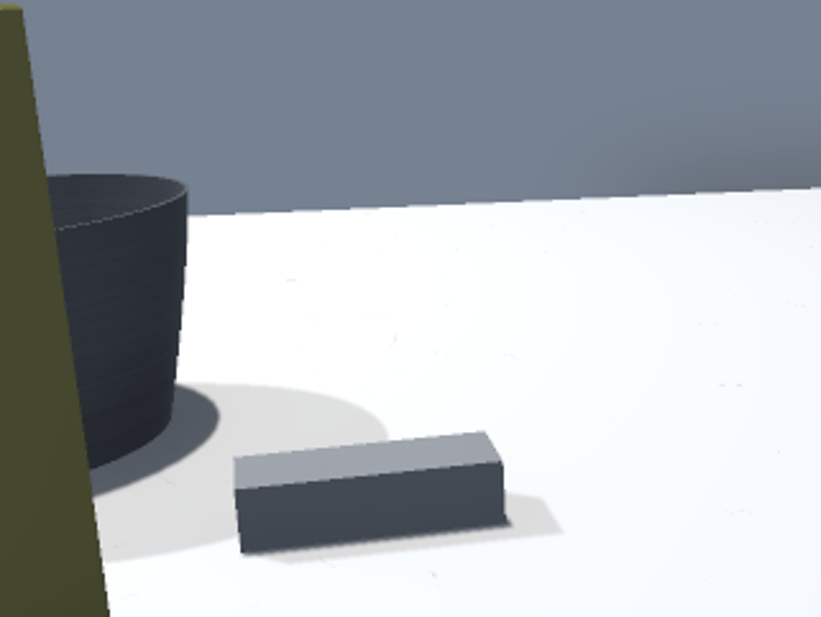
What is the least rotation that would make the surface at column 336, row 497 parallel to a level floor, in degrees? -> Roughly 90 degrees
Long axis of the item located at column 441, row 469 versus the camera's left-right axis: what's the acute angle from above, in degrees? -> Roughly 7 degrees
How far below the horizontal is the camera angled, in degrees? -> Roughly 13 degrees
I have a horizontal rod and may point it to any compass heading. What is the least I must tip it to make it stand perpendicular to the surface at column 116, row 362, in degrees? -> Roughly 12 degrees
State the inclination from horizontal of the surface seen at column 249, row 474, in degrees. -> Roughly 1 degree
